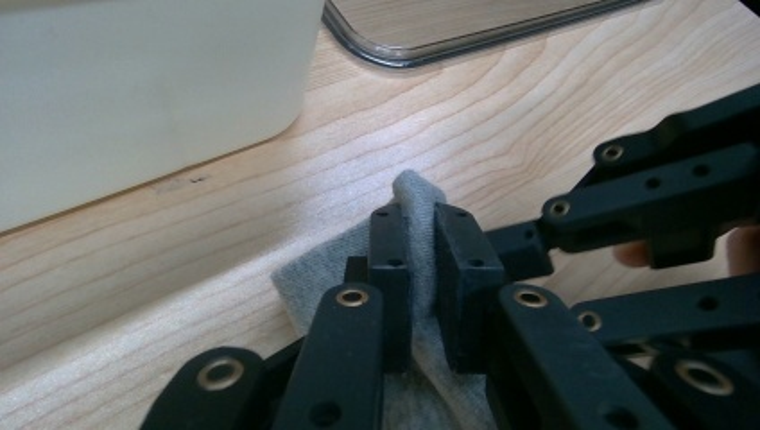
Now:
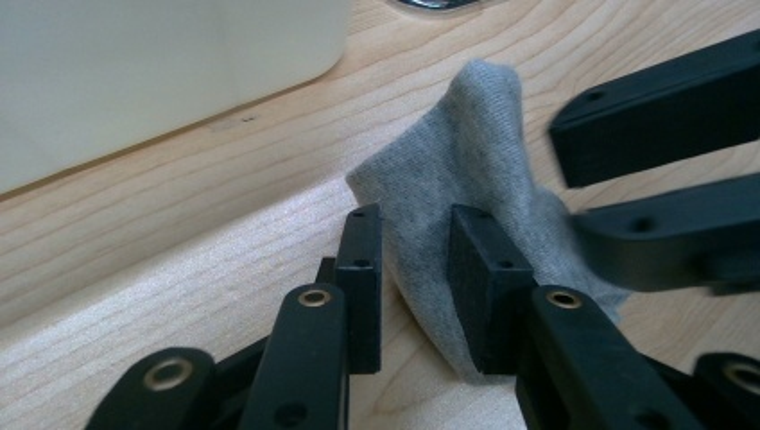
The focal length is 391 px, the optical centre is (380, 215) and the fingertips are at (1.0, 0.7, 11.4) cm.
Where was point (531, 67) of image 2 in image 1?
[486, 129]
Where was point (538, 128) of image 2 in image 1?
[490, 194]
